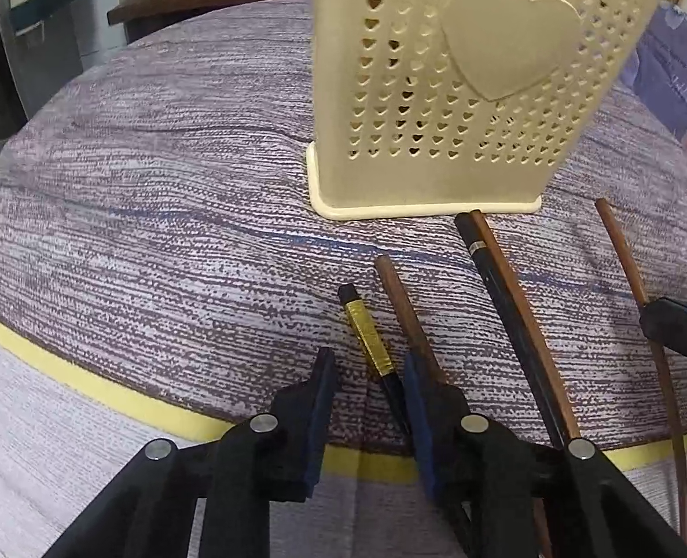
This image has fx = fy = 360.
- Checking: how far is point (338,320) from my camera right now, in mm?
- 140 mm
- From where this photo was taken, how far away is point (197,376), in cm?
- 12.5 cm
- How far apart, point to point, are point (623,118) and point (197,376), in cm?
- 45.5 cm
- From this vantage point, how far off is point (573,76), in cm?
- 10.4 cm
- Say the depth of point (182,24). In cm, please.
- 33.2 cm
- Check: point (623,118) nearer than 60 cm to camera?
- Yes
